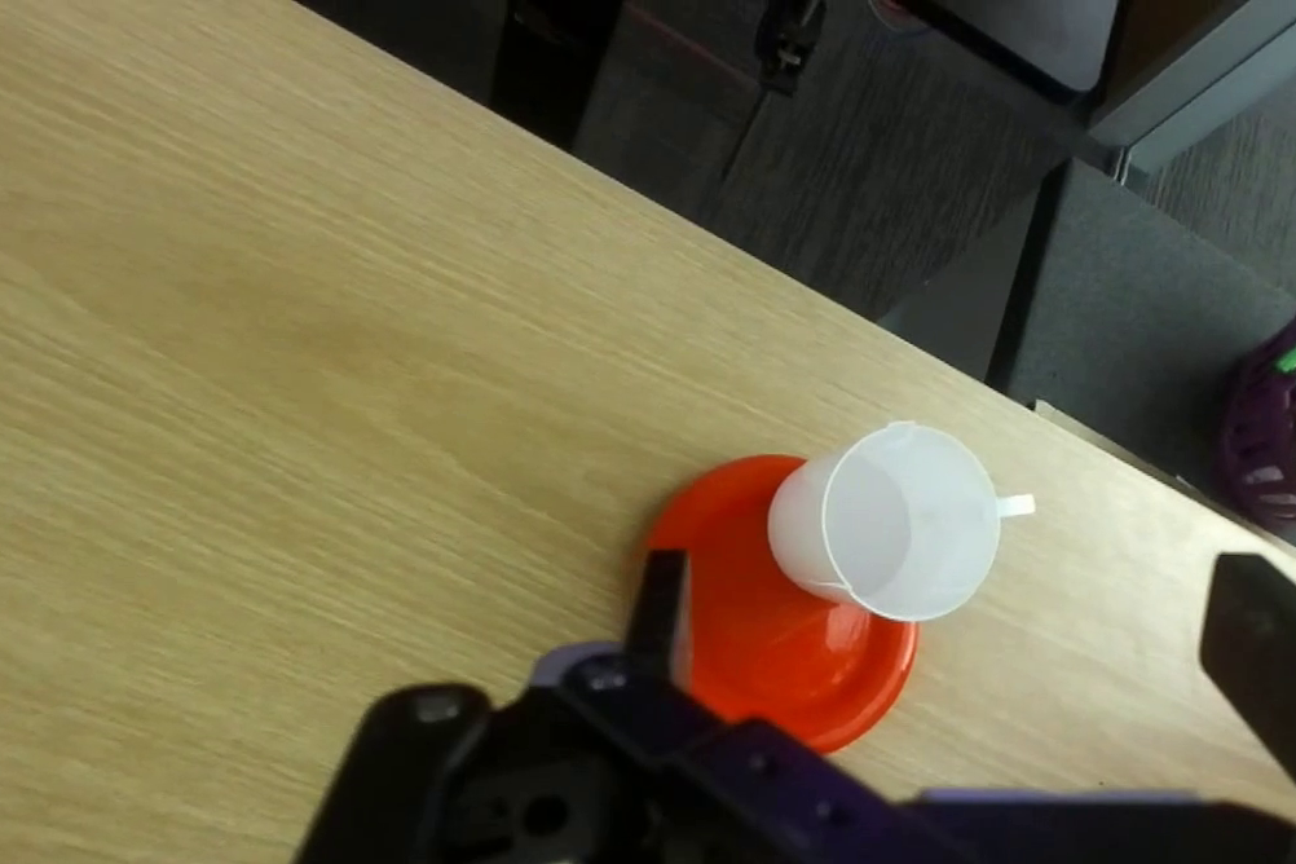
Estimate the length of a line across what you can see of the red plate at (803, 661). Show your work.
True size: about 13.2 cm
Edges: (686, 489), (857, 736)
Size in pixels = sqrt((857 - 686)^2 + (736 - 489)^2) = 300 px
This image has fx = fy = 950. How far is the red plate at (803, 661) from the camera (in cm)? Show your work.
Depth = focal length * true size / size in pixels = 950 * 13.2 / 300 = 41.8 cm
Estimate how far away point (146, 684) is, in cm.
33.0
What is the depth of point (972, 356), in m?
0.804
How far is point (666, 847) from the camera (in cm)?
9.8
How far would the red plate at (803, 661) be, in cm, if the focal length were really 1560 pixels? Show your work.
Depth = focal length * true size / size in pixels = 1560 * 13.2 / 300 = 68.6 cm
